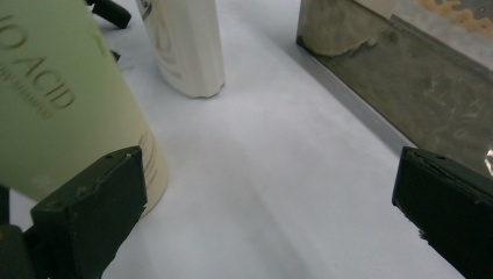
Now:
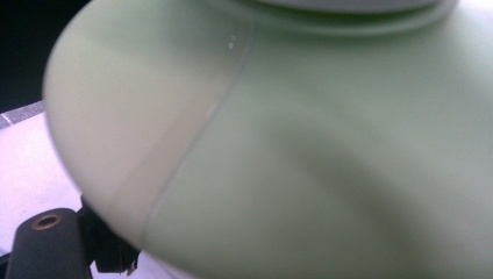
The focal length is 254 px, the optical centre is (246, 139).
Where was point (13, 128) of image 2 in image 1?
out of view
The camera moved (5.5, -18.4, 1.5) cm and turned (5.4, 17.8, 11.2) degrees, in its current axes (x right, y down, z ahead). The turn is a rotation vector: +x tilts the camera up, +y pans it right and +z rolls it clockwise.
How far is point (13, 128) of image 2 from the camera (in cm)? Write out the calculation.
Same point in image 1: out of view, so can't triangulate
Depth by eye: about 36.7 cm
